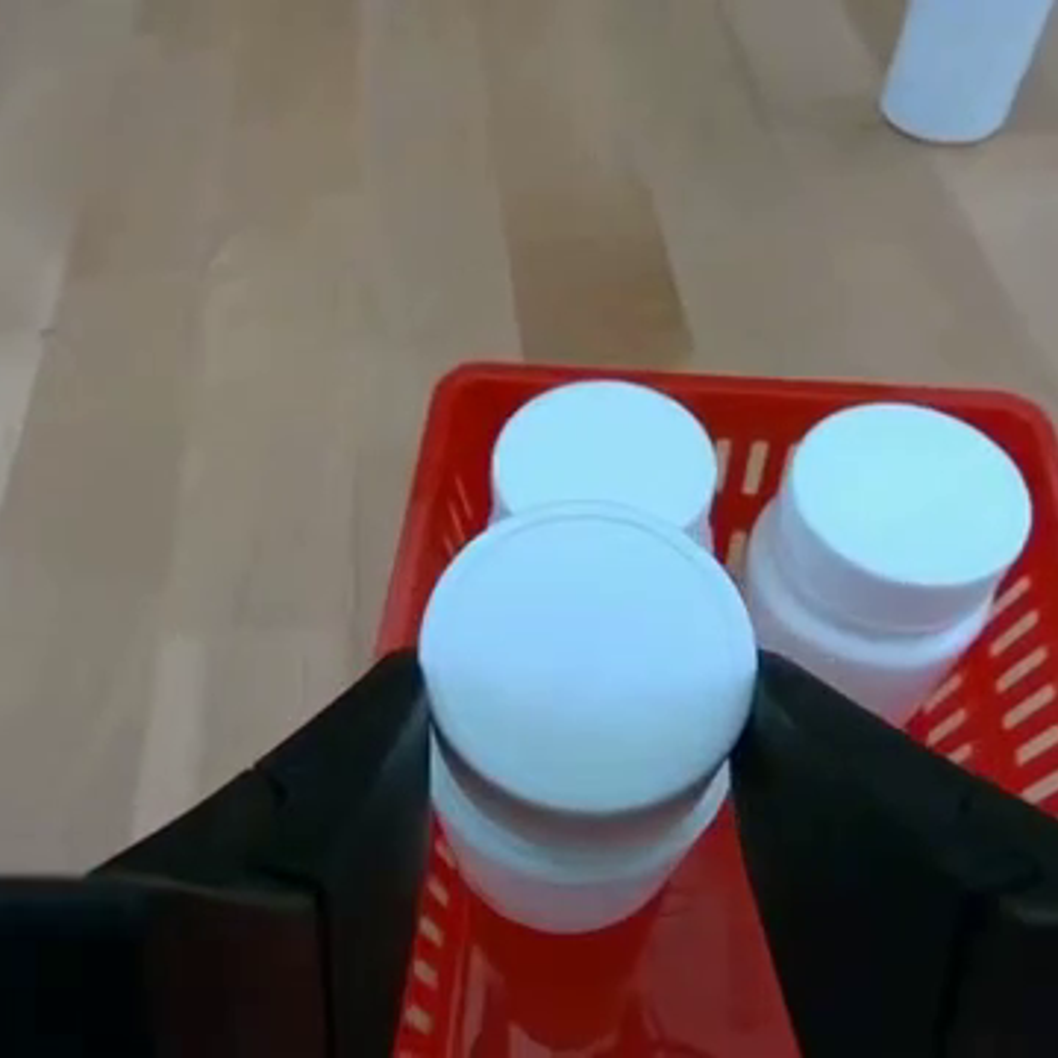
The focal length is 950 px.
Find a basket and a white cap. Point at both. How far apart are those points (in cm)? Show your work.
Basket: pixel (1030, 718), depth ≈ 15.2 cm
White cap: pixel (586, 633), depth ≈ 10.6 cm
Offset in the image plane ≈ 8.0 cm
Depth offset = 15.2 - 10.6 = 4.6 cm
Straight-line distance = √(offset in the image plane² + depth offset²) = √(8.0² + 4.6²) = 9.2 cm
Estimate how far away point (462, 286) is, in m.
0.291
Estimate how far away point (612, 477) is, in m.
0.154
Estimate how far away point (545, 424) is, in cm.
16.0
